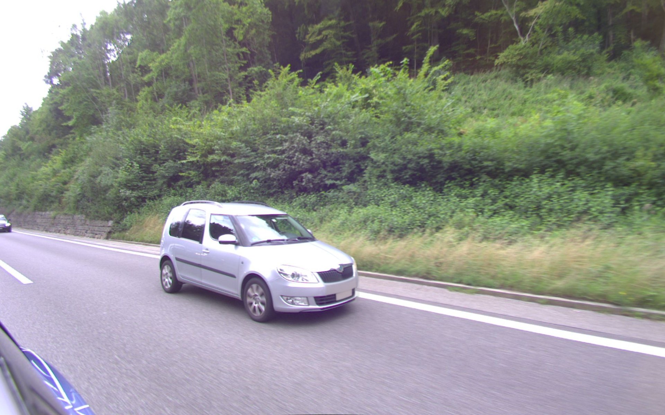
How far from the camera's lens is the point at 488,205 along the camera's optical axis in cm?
949

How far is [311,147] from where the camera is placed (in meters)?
13.8

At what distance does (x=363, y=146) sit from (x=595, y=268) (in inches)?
378

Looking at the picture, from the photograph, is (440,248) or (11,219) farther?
(11,219)

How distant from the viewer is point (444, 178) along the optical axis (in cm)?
1077

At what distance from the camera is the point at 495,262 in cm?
645

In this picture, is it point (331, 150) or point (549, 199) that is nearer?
point (549, 199)

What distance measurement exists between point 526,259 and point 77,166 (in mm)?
33041

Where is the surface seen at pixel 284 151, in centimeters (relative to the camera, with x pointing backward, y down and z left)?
(-1474, -228, 183)

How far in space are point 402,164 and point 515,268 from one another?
234 inches

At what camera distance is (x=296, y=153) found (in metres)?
13.5

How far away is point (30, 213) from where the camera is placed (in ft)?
114

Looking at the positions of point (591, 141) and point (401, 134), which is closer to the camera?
point (591, 141)

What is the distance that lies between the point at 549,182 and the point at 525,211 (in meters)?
0.98

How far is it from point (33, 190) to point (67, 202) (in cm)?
1371

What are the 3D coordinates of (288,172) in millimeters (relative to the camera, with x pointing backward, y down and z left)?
(-13879, -1339, 1560)

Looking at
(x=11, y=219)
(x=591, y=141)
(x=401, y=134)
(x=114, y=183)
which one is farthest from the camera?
(x=11, y=219)

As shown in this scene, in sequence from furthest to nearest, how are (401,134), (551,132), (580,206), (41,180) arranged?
(41,180)
(401,134)
(551,132)
(580,206)

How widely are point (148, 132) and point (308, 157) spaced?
13464 mm

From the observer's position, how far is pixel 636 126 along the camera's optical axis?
9.24 meters

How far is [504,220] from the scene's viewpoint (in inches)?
328

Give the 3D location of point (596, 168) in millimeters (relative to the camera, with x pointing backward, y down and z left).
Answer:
(-8724, -921, -6797)

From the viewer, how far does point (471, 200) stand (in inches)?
382
